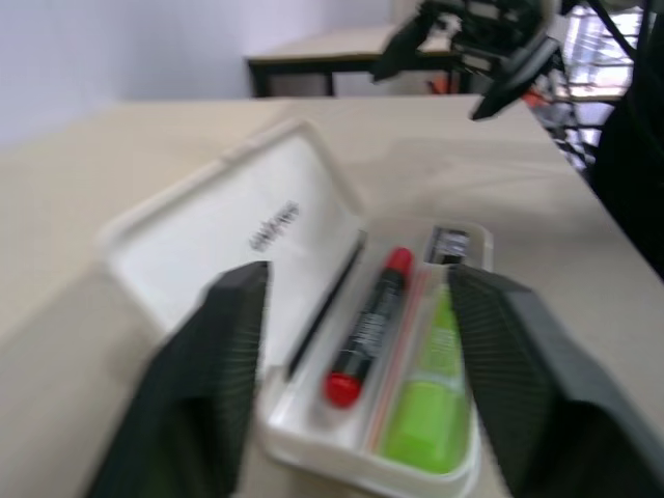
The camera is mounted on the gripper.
**Question:** Relative to the marker at (354,362), where is the lime-green highlighter at (425,436) along the camera's left/right, up/down and forward/back axes? Answer in cm.
**Answer:** 2.5 to the right, 1.9 down, 3.3 back

**Question:** Is the marker at (354,362) too wide for a parallel gripper with a 2.6 centimeters stroke? True or false?
**Answer:** false

